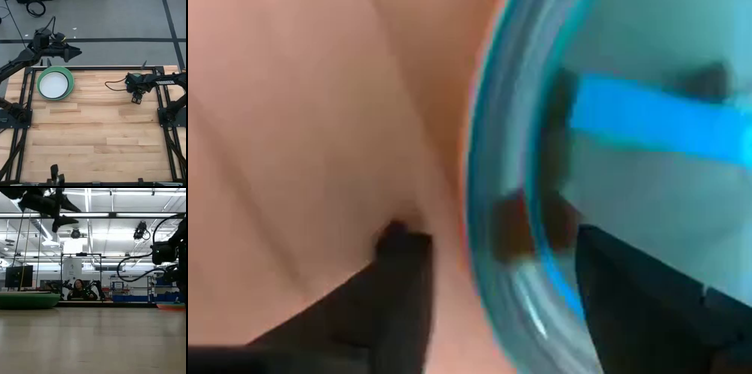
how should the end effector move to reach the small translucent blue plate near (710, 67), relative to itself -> right 4.6 centimetres; up 3.6 centimetres; forward 1.8 centimetres
